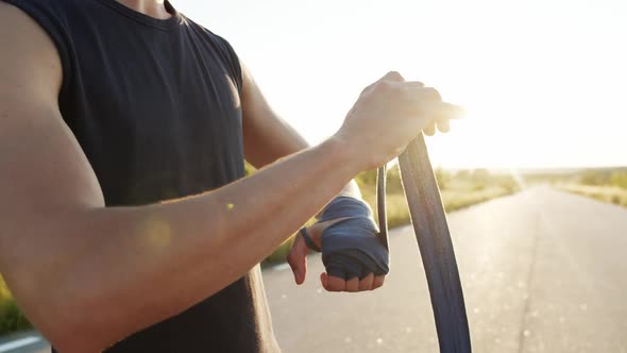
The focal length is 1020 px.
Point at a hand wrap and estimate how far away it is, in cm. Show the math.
Position in the image: (351, 240)
Edges: (335, 198), (365, 275)
Size in pixels = √((365 - 335)² + (275 - 198)²) = 83 px
Real size ≈ 12.0 cm
Depth = focal length · real size / size in pixels = 1020 · 12.0 / 83 = 147.5 cm
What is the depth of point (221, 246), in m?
1.167
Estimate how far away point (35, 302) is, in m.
1.135
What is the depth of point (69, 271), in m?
1.126
